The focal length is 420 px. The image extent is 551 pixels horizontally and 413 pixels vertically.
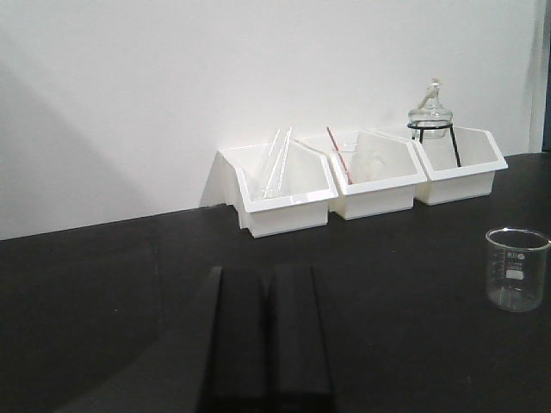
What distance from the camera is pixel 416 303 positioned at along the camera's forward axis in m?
0.47

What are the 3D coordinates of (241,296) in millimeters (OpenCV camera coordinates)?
(-6, 26, 101)

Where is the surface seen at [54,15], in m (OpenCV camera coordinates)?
(-0.351, -0.285, 0.709)

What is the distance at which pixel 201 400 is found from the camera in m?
0.06

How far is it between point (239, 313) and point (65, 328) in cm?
46.4

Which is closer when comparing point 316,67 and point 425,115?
point 425,115

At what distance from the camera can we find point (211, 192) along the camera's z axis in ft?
2.82

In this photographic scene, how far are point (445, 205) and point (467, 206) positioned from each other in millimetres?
34

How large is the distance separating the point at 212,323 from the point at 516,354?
38.9cm

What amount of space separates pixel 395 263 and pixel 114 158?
1.740 ft

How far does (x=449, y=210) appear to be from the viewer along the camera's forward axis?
72.1cm

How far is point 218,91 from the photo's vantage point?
2.662 ft

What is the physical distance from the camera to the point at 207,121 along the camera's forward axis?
82.0 cm

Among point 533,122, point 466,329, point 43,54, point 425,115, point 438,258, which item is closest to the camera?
point 466,329

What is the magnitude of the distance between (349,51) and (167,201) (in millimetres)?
476

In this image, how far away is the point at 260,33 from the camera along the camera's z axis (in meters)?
0.81

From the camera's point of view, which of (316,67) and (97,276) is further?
(316,67)

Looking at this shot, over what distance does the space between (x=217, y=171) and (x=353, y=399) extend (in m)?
0.79

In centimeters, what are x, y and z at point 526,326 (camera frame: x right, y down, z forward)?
(25.2, 13.5, 41.3)

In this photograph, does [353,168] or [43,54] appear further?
[353,168]

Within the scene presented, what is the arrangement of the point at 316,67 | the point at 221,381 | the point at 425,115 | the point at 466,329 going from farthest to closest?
the point at 316,67
the point at 425,115
the point at 466,329
the point at 221,381

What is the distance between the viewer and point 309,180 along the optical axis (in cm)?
74.3

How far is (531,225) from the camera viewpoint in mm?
635
